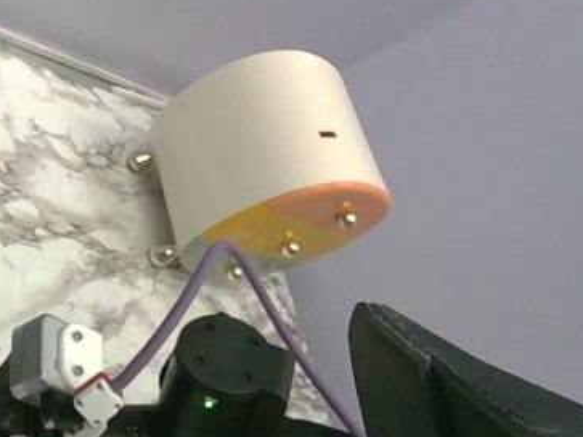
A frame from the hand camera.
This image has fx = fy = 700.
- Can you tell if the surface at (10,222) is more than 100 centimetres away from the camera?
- No.
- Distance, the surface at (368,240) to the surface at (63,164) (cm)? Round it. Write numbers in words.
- Forty-nine centimetres.
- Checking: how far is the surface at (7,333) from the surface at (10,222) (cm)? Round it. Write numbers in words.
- Eleven centimetres.
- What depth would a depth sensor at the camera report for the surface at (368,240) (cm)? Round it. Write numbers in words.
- One hundred five centimetres.
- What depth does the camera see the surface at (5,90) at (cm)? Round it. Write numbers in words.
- Sixty-nine centimetres.
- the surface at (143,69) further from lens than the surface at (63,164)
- Yes.
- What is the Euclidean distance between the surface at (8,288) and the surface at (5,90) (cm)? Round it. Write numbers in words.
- Twenty-three centimetres.
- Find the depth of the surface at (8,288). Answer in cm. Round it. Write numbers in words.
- Fifty-nine centimetres.
